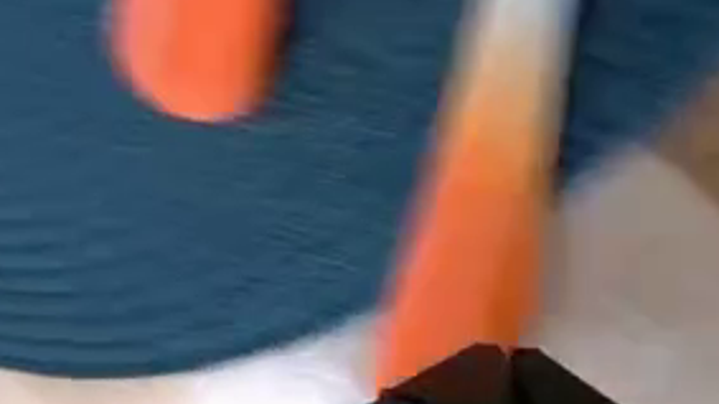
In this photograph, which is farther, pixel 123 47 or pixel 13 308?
pixel 13 308

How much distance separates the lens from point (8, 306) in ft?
0.565

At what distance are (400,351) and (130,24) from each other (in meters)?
0.059

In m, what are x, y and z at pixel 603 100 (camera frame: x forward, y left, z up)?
(0.096, -0.029, 0.012)

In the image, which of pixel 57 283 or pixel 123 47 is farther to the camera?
pixel 57 283

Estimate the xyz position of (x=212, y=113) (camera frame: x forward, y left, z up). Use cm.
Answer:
(11.8, 2.0, 1.2)

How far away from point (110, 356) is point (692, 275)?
0.111 metres

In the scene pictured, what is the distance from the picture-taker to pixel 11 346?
17.9 centimetres

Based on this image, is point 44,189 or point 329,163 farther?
point 44,189

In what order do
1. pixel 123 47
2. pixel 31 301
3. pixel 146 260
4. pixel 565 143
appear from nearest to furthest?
pixel 565 143 < pixel 123 47 < pixel 146 260 < pixel 31 301

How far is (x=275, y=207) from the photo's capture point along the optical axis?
126mm

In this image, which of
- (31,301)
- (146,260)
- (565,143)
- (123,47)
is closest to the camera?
(565,143)

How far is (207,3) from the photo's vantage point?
111mm

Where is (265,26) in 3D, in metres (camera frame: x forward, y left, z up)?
(0.112, 0.012, 0.023)

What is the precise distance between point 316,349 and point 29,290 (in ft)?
0.217

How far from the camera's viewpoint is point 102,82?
0.134 m

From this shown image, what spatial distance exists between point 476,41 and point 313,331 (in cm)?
5.6

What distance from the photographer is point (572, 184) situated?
0.334 feet

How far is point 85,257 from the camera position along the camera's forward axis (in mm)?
154

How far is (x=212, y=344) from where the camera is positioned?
0.478ft

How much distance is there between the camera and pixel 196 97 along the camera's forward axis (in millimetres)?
117

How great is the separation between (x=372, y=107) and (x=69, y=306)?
83mm
